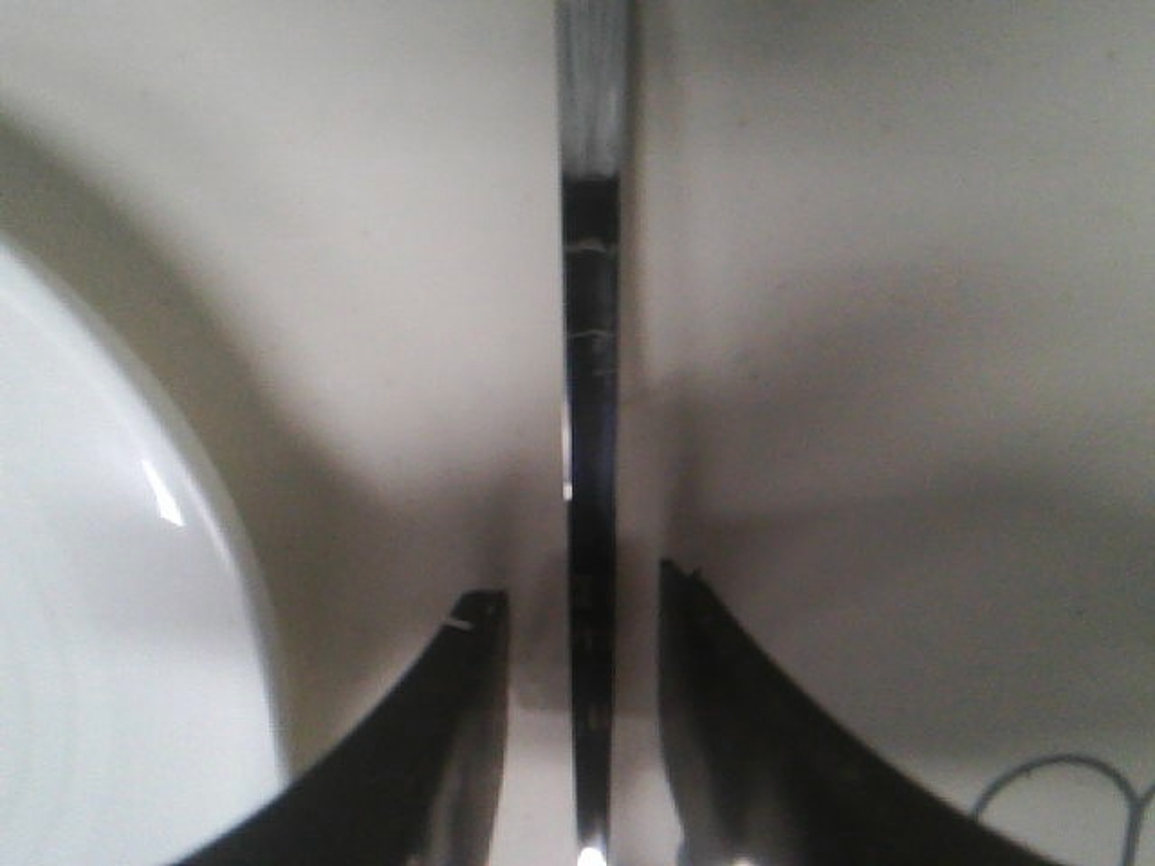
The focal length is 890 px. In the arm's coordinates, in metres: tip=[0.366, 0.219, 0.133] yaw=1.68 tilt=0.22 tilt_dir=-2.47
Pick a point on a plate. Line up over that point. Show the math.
Plate: at (138, 731)
Spot straight below the gripper: (603, 621)
Offset right in the picture ≈ -0.069 m
Offset up in the picture ≈ -0.017 m
Picture right, in the arm's axes = (cos(yaw), sin(yaw)) = (cos(1.68), sin(1.68)) = (-0.109, 0.994)
Picture up, in the arm's axes = (-sin(yaw), cos(yaw)) = (-0.994, -0.109)
Move = offset right · picture right + offset up · picture up = -0.069 · (-0.109, 0.994) + (-0.017) · (-0.994, -0.109) = (0.024, -0.067) m
Goal = tip + move = (0.366, 0.219) + (0.024, -0.067) = (0.390, 0.152) m
Length of the move = √(0.024² + (-0.067)²) = 0.071 m
Lined up before the move (within 0.02 m)? 0.071 ≥ 0.02, so no
